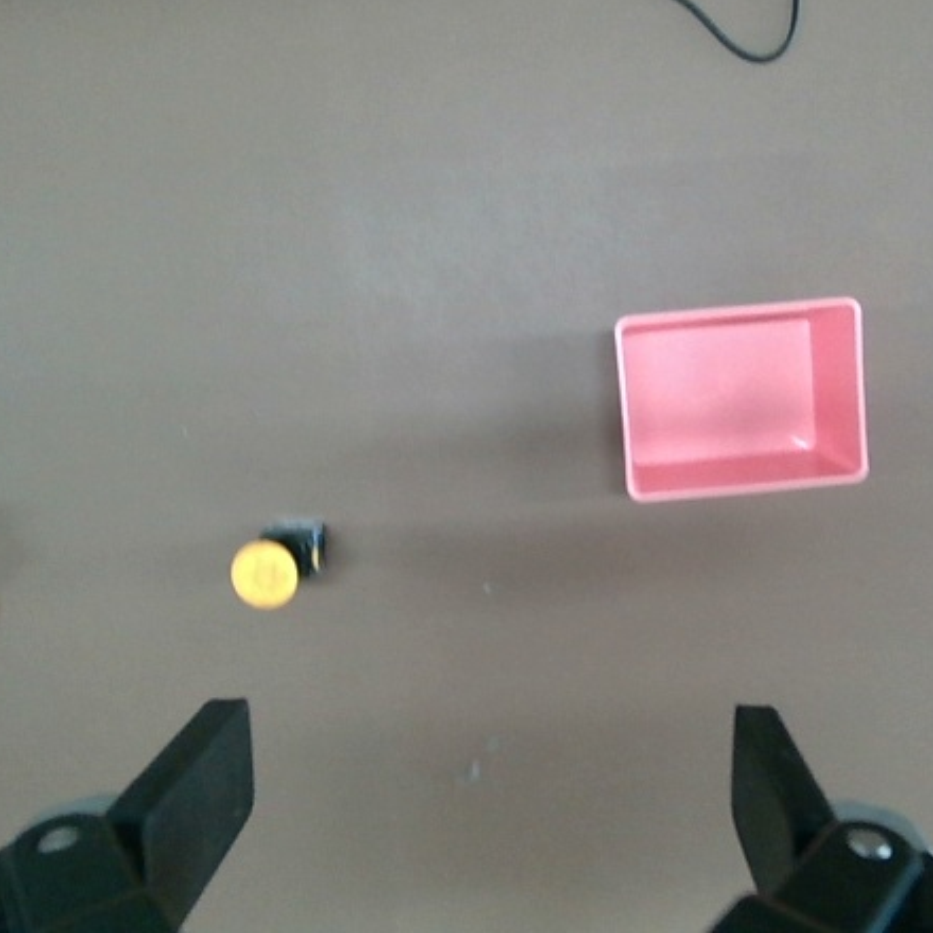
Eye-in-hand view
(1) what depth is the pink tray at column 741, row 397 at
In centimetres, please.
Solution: The camera is 55.0cm from the pink tray at column 741, row 397.
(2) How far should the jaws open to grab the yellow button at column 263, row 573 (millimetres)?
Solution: It measures about 40mm.
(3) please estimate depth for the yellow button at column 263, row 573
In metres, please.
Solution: Roughly 0.485m.
